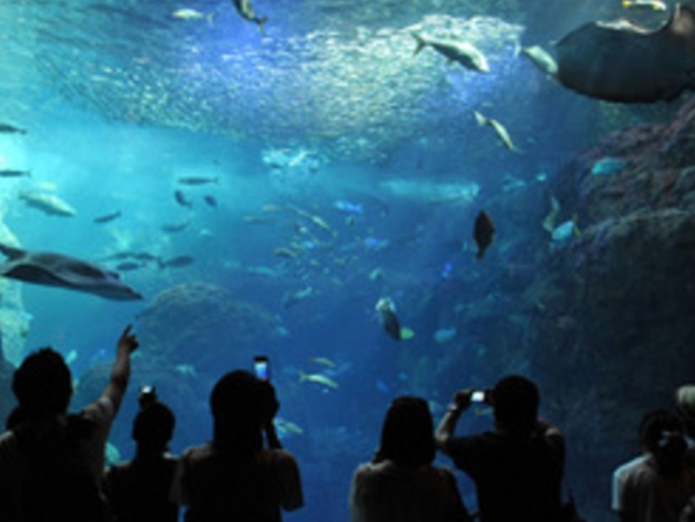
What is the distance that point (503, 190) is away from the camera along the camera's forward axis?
72.7ft

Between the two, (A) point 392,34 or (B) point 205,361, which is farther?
(B) point 205,361

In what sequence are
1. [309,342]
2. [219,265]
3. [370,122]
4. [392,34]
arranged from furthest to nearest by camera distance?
[219,265] → [309,342] → [370,122] → [392,34]

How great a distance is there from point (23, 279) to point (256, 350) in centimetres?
1942

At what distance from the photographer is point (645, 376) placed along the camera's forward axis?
963 centimetres

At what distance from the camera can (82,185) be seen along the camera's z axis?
54386mm

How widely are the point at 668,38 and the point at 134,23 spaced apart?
15.2m

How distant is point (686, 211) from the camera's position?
914 centimetres

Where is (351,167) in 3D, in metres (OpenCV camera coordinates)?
(0.21, -5.39, 32.04)

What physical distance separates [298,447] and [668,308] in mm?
14890

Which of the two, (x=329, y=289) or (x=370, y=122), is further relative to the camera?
(x=329, y=289)

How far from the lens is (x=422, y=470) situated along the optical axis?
2.55 meters

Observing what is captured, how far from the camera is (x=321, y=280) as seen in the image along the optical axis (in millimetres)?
31468

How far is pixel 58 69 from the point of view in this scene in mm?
19888

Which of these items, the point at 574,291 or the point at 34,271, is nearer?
the point at 34,271

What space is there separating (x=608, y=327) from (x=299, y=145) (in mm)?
20213

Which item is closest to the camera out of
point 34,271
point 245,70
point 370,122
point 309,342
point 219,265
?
point 34,271

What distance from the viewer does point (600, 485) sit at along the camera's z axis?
10503mm

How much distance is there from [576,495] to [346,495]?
1055cm

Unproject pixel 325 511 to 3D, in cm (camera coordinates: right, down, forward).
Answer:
(-76, 844, 1929)

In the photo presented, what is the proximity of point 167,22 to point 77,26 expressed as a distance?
3054mm

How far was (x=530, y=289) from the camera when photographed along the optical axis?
50.0 ft

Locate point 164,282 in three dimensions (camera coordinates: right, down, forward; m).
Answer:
(-12.99, 1.49, 39.13)
